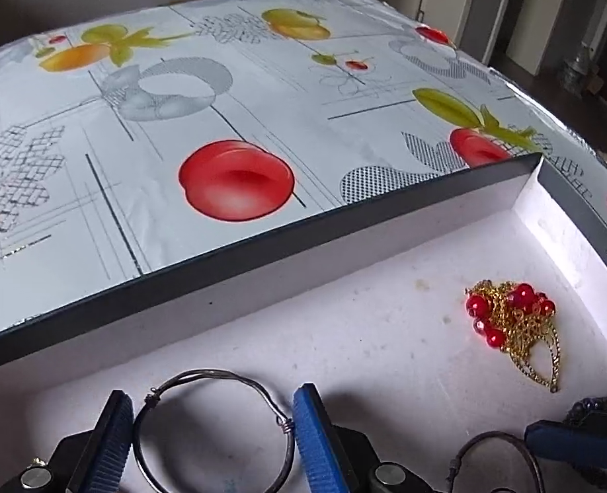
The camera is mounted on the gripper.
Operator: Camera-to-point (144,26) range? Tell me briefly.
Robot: 316 mm, roughly.
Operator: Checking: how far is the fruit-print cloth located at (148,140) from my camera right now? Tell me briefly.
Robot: About 207 mm.
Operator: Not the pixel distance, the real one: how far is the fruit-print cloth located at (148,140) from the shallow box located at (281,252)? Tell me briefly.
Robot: Roughly 125 mm.
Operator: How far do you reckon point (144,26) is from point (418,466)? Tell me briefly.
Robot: Best guess: 384 mm.
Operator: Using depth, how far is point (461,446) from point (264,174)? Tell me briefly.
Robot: About 150 mm.
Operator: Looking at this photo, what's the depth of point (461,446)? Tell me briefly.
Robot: Looks like 127 mm.
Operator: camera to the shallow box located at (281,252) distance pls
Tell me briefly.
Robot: Roughly 129 mm from the viewpoint.
